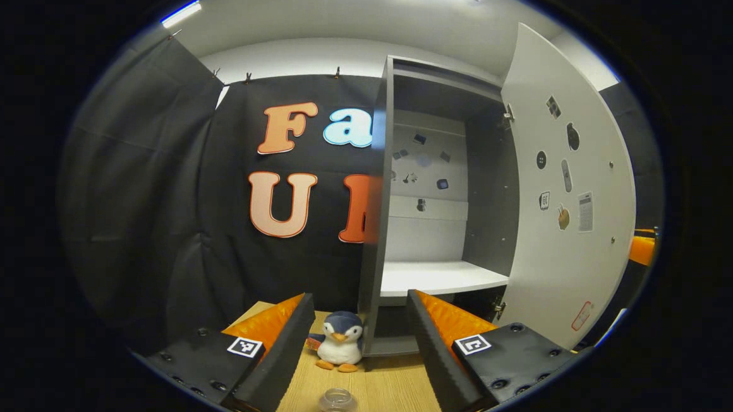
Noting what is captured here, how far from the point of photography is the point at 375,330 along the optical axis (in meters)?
0.458

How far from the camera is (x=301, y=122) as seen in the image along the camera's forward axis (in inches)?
32.52

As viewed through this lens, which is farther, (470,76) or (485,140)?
(485,140)

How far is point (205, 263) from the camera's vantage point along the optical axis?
0.669 metres

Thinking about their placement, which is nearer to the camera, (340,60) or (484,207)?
(484,207)

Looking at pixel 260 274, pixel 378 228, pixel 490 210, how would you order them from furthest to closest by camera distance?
pixel 260 274, pixel 490 210, pixel 378 228

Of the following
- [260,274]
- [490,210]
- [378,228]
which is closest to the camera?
[378,228]

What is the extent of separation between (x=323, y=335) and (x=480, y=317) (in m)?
0.447

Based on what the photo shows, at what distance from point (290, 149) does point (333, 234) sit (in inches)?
18.13

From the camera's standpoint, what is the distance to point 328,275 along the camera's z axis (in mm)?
766

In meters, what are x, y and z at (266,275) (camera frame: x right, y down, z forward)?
(-0.429, 0.346, 0.755)

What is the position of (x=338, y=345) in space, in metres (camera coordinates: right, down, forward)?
(-0.065, 0.399, 0.390)

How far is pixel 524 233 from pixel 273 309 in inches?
20.45

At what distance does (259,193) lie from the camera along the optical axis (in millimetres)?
775

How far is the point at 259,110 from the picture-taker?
31.75 inches

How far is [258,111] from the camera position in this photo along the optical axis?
2.644 feet

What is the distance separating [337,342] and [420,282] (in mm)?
270

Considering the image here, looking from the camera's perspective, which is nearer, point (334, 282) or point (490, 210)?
point (490, 210)

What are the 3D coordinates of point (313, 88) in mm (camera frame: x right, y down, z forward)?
(-264, -691, 855)

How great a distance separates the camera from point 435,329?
0.290ft

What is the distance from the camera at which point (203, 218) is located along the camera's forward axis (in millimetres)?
697

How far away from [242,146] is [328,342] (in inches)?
37.72

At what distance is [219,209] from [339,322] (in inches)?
29.88
